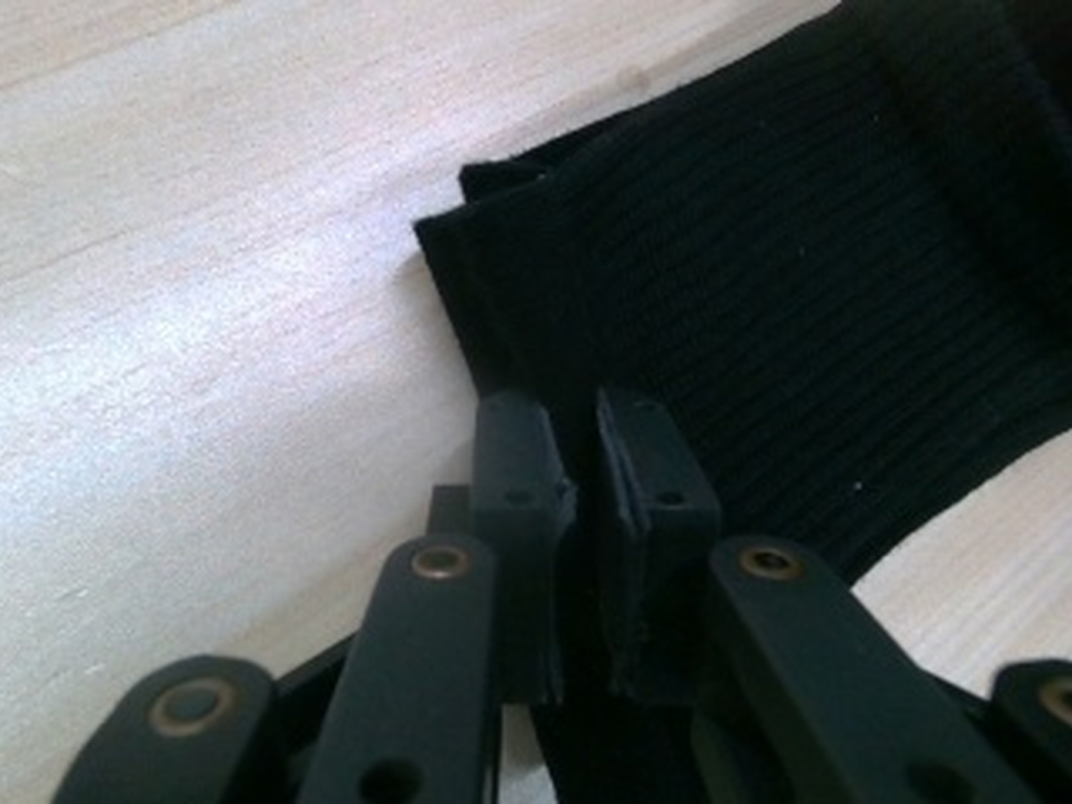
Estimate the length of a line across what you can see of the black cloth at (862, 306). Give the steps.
Actual span ≈ 7.3 cm
Edges: (752, 54), (948, 503)
Span in the image = √((948 - 752)² + (503 - 54)²) = 490 px
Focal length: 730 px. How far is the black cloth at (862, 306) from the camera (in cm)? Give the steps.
Distance = focal length × actual span / span in the image = 730 × 7.3 / 490 = 10.9 cm
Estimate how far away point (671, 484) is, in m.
0.077
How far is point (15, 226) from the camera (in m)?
0.102
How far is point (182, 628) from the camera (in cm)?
10.2
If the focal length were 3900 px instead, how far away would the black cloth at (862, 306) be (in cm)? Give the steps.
Distance = focal length × actual span / span in the image = 3900 × 7.3 / 490 = 58.1 cm
